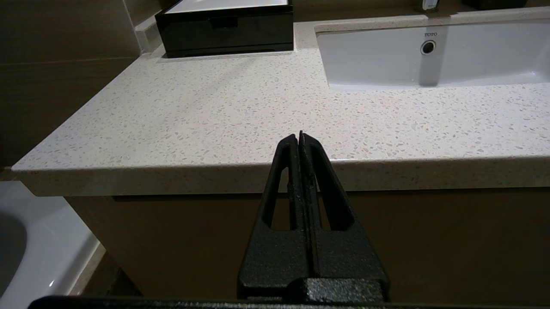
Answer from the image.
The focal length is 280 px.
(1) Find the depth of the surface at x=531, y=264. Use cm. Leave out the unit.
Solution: 35.5
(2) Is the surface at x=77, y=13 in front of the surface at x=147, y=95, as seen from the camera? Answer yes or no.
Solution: No
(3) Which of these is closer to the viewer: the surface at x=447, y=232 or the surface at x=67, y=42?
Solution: surface at x=447, y=232
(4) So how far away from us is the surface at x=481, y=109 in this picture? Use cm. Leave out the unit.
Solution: 28.6
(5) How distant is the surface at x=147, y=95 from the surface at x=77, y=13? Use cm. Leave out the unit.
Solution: 23.6
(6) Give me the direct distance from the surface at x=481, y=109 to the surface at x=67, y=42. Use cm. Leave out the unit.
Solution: 62.6
